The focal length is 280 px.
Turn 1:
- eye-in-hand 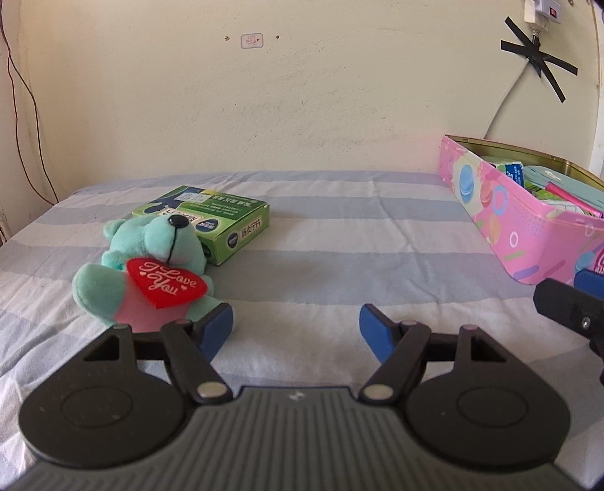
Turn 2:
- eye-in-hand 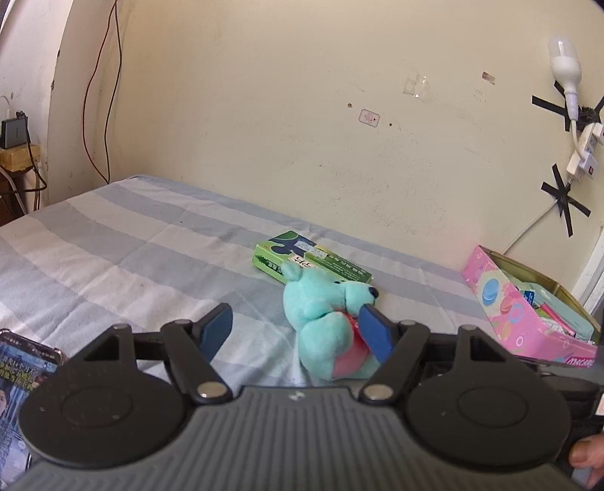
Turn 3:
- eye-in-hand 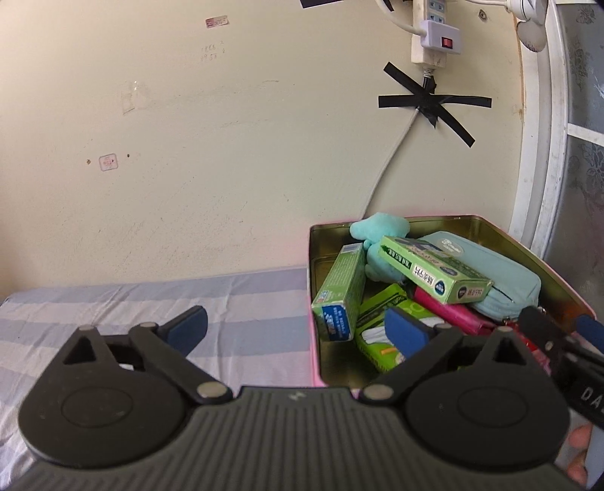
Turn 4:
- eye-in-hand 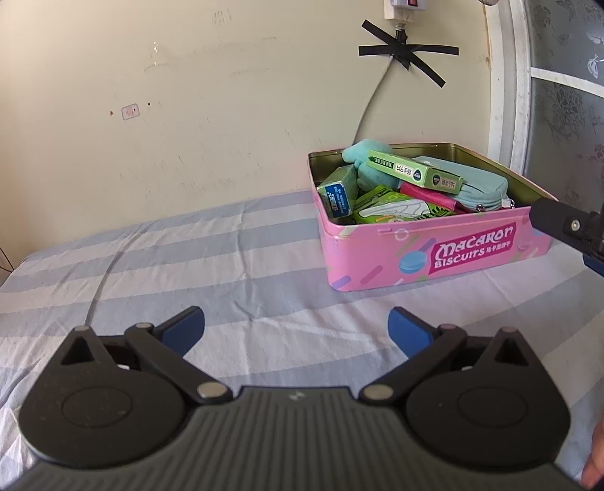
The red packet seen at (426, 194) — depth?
The camera depth at the red packet seen at (426, 194) is 13in.
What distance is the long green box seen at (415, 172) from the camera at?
The distance between the lens and the long green box seen at (415, 172) is 12in.
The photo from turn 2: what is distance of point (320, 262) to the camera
Point (320, 262) has a depth from the camera of 13in.
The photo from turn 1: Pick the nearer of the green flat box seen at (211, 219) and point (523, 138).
From the camera's viewpoint, the closer of the green flat box seen at (211, 219) and point (523, 138) is the green flat box seen at (211, 219).
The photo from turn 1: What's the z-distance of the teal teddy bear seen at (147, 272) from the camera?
Relative to the camera, the teal teddy bear seen at (147, 272) sits at a depth of 6in.
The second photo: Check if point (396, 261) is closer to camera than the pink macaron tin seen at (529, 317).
no
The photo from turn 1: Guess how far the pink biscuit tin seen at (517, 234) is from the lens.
The distance between the lens and the pink biscuit tin seen at (517, 234) is 7in.
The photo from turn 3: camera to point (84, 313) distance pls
The camera depth at point (84, 313) is 14in.
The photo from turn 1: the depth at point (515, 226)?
The distance between the lens and point (515, 226) is 7in.
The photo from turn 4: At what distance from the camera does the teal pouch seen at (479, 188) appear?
Seen from the camera, the teal pouch seen at (479, 188) lies at a depth of 12in.
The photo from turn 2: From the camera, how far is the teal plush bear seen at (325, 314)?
The teal plush bear seen at (325, 314) lies at roughly 8in from the camera.
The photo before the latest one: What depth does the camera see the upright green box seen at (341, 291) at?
Relative to the camera, the upright green box seen at (341, 291) sits at a depth of 10in.
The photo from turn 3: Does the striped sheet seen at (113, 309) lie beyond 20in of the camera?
no
